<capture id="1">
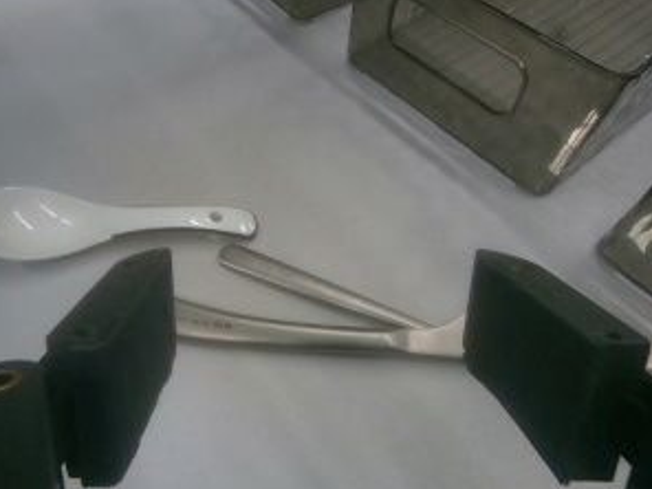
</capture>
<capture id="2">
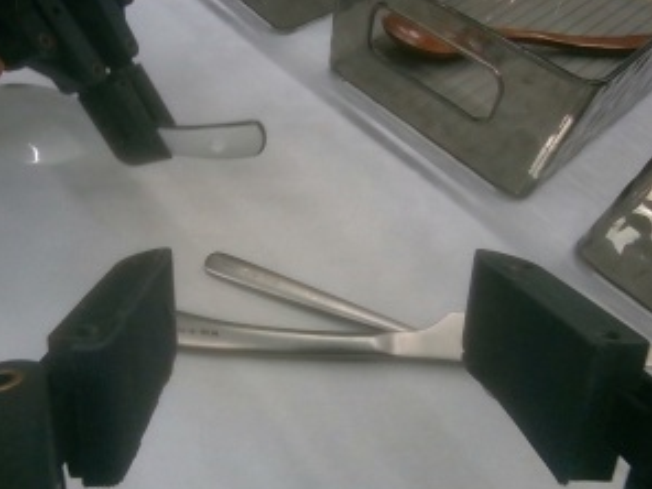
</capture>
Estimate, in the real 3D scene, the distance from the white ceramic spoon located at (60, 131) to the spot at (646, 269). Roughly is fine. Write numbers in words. Three hundred five millimetres.
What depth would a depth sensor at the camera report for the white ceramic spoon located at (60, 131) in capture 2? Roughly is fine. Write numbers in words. Two hundred sixty-four millimetres.
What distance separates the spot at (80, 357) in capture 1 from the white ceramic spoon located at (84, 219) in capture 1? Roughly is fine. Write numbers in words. One hundred eighty-three millimetres.
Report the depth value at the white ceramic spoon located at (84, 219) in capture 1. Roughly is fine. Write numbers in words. Two hundred twenty-two millimetres.
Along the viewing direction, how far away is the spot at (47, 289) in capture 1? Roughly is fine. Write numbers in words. Two hundred twelve millimetres.
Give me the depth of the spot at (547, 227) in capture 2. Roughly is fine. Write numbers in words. Two hundred fifty-seven millimetres.
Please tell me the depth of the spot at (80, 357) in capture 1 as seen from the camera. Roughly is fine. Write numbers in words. Sixty-one millimetres.
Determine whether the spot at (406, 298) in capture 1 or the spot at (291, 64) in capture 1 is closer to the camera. The spot at (406, 298) in capture 1.
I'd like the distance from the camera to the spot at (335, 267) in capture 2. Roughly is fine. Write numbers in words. Two hundred thirty-four millimetres.
